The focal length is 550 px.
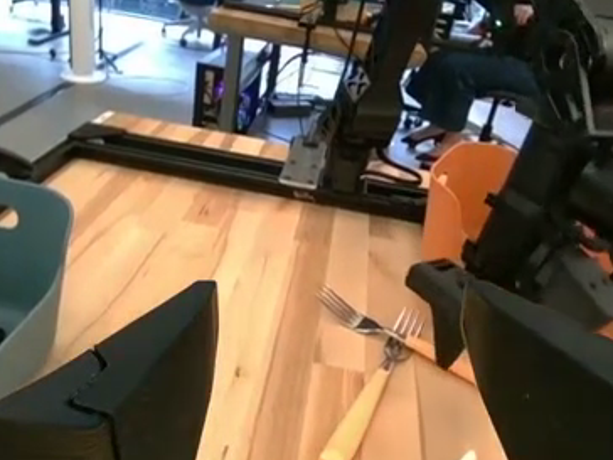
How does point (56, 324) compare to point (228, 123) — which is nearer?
point (56, 324)

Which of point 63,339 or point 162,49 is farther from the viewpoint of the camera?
point 162,49

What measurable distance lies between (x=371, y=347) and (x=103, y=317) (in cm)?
23.4

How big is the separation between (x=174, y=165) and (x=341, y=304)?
0.317 meters

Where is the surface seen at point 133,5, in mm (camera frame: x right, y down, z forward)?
(-1425, -1848, 4382)

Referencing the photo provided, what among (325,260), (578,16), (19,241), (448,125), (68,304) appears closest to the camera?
(578,16)

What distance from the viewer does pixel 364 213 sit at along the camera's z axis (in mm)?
711

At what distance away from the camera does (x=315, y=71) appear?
3482 millimetres

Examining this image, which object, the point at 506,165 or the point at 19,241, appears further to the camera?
the point at 506,165

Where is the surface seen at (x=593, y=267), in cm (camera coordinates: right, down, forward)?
(19.6, 2.5, 37.8)

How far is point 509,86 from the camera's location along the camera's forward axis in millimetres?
2306

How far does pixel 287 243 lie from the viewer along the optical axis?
0.618 metres

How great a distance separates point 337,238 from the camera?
25.34 inches

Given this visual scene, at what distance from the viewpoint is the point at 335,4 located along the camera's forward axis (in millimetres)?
2029

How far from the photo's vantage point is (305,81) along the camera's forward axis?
10.944ft

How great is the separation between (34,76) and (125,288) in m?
3.314

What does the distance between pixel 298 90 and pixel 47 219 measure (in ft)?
9.311

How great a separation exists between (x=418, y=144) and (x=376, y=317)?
2.260 metres

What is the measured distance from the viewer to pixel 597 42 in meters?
0.323

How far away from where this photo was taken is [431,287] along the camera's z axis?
0.376 meters

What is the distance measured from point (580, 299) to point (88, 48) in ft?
11.564

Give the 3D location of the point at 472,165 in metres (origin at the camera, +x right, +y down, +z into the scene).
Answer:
(0.196, -0.076, 0.649)

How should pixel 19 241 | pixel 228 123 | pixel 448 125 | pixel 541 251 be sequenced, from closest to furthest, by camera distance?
pixel 541 251 → pixel 19 241 → pixel 228 123 → pixel 448 125
